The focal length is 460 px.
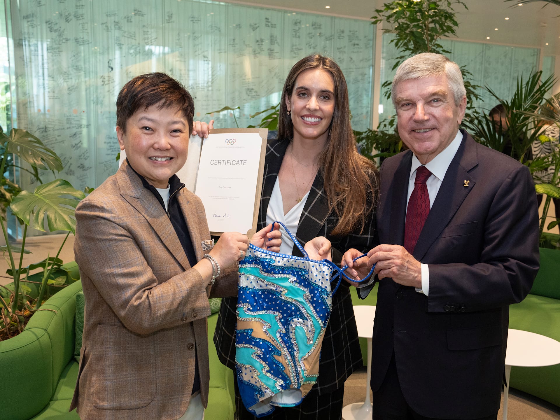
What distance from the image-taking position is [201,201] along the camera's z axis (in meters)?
1.77

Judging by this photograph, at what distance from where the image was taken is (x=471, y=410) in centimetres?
153

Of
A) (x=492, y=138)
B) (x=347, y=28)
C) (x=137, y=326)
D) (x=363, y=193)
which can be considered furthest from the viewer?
(x=347, y=28)

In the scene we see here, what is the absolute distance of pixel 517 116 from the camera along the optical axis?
4.34 metres

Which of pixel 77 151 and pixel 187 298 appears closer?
pixel 187 298

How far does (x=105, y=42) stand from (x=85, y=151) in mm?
1775

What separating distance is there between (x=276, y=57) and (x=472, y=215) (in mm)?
7589

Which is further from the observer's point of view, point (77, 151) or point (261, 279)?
point (77, 151)

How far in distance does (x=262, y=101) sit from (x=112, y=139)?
2755 millimetres

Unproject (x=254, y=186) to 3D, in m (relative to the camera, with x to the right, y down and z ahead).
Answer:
(-0.10, -0.09, 1.83)

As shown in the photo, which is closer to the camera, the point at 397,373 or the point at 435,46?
the point at 397,373

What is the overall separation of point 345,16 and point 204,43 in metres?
2.83

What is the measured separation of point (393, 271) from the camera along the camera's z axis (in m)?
1.46

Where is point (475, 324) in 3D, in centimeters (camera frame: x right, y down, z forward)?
(65, 38, 153)

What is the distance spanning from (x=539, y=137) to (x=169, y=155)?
4.34 metres

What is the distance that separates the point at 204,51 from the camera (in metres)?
7.95

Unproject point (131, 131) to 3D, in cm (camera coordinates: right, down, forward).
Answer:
(-42, -22, 130)

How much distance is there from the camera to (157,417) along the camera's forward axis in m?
1.25

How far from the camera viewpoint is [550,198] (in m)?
4.23

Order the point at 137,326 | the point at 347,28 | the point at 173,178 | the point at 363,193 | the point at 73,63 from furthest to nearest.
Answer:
the point at 347,28 > the point at 73,63 > the point at 363,193 > the point at 173,178 > the point at 137,326

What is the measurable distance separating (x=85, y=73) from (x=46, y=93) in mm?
666

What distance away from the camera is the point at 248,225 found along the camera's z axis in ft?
5.85

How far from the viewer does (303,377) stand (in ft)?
4.91
